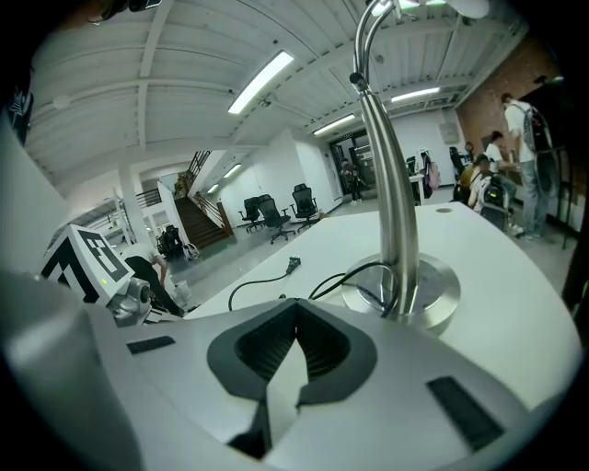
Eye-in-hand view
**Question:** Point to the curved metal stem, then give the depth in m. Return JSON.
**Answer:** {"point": [391, 183], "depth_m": 0.11}

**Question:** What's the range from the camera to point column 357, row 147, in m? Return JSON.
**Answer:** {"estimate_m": 4.26}

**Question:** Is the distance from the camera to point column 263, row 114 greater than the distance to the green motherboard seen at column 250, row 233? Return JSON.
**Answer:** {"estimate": null}

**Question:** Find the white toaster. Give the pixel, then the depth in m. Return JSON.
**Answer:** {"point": null, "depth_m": null}

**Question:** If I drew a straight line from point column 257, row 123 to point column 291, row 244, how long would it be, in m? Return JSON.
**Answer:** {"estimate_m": 3.21}

